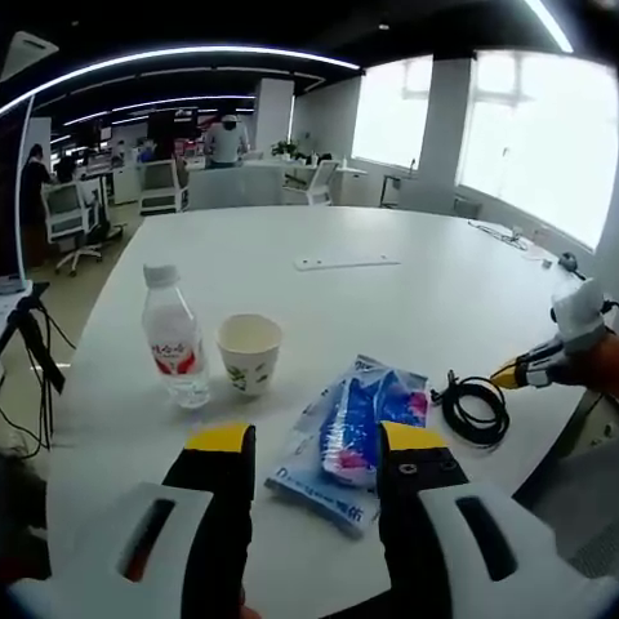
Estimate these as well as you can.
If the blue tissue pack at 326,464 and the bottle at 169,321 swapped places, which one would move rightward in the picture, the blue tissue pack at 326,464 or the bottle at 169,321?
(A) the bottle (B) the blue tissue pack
(A)
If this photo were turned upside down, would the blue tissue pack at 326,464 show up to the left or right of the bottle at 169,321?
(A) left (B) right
(A)
